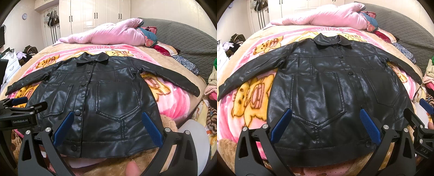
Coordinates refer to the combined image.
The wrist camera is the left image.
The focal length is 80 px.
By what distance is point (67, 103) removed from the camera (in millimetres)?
233

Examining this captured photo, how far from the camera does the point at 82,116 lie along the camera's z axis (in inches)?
8.20

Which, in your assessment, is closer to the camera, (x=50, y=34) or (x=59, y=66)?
(x=59, y=66)

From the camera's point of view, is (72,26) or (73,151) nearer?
(73,151)

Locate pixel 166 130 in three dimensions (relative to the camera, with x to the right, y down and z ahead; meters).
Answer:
(0.060, 0.043, 0.062)

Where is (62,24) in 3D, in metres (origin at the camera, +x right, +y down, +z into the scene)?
(-1.460, -2.060, 1.765)

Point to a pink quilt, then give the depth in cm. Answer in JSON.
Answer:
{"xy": [108, 35], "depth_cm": 80.6}

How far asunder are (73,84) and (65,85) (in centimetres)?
3.4

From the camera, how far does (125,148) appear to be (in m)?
0.152

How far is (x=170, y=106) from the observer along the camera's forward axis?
24.1cm

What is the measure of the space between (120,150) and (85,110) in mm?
141

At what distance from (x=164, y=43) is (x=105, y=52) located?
1.155 meters

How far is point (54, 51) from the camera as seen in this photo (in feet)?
2.925

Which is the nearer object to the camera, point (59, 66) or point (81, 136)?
point (81, 136)

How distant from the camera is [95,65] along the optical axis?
0.434 m

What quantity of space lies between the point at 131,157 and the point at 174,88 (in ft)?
1.117

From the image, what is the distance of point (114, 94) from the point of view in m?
0.259

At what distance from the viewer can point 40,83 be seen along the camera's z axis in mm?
299
